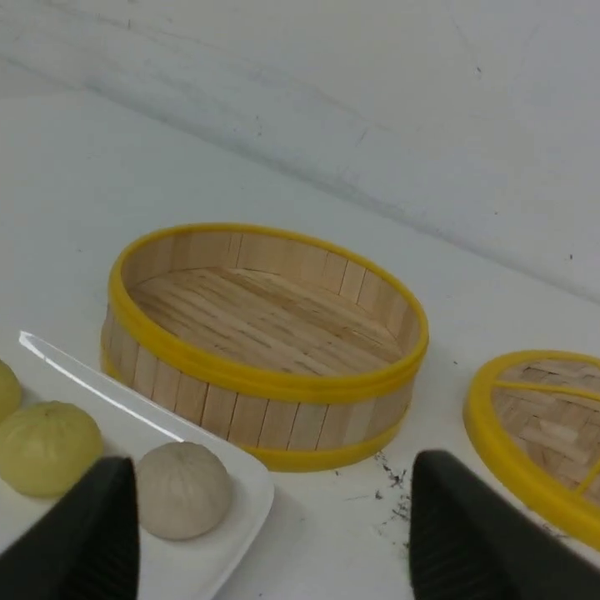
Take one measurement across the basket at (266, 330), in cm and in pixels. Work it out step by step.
Physical size ≈ 22.6 cm
Edge pixels: (123, 251), (404, 413)
Apparent size = √((404 − 123)² + (413 − 251)²) = 324 px
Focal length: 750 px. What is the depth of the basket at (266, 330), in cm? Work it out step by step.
Depth = focal length × physical size / apparent size = 750 × 22.6 / 324 = 52.3 cm
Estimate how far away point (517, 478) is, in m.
0.475
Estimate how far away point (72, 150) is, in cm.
91.1
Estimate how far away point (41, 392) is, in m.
0.471
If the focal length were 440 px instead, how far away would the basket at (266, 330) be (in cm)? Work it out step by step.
Depth = focal length × physical size / apparent size = 440 × 22.6 / 324 = 30.7 cm
